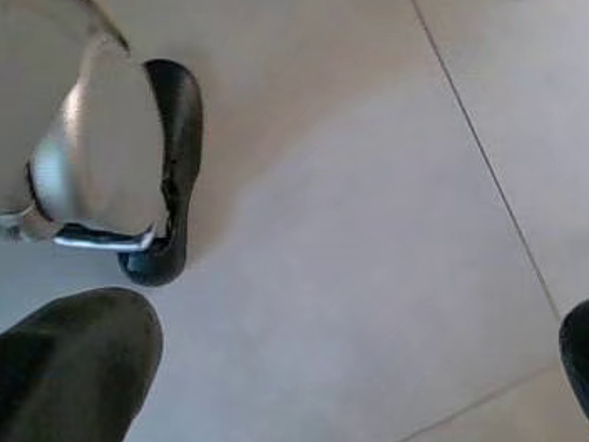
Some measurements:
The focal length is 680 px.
Q: Quick one: depth of the surface at (285, 124)? Tell me briefly.
A: Estimated at 59.3cm.
Q: Give a pixel on the floor, and its distance along the optical axis in centimeters.
A: (452, 96), 59.0cm
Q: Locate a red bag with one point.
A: I can't spot any red bag.
